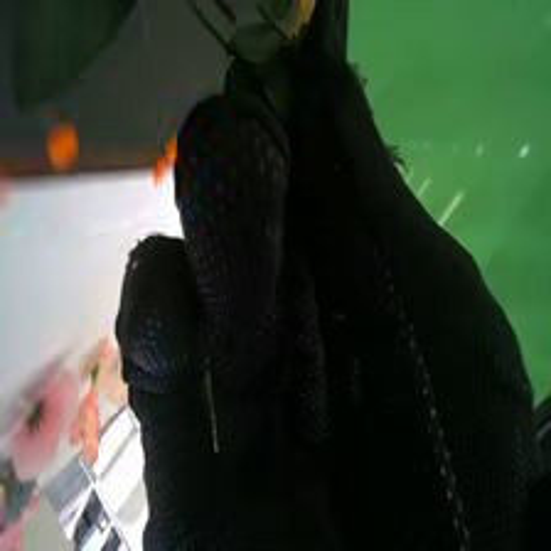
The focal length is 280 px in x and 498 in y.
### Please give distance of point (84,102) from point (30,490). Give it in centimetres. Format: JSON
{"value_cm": 21.1}

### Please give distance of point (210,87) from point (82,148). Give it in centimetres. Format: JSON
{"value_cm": 9.7}

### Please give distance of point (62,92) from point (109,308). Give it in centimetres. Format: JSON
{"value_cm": 15.3}

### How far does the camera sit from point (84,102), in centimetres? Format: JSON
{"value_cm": 13.4}

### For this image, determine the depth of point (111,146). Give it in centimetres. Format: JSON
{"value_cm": 16.1}

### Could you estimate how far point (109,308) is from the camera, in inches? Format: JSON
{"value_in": 9.8}

